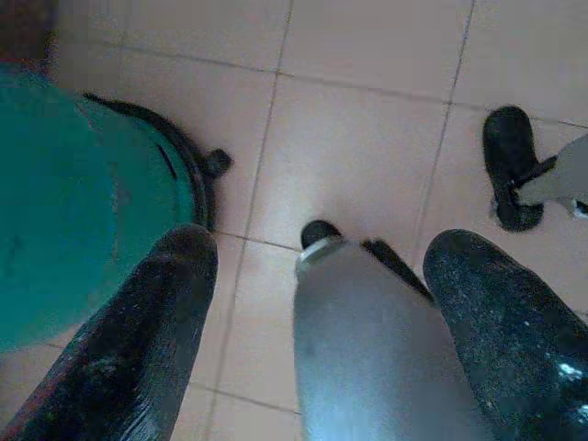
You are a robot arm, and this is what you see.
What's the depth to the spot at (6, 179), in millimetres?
243 millimetres
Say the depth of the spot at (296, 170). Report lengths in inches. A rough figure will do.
25 inches
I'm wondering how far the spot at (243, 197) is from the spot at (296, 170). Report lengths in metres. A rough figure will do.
0.10 metres
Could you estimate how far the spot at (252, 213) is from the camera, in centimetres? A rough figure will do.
65 centimetres
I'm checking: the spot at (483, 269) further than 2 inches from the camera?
Yep
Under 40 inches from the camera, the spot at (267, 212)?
Yep
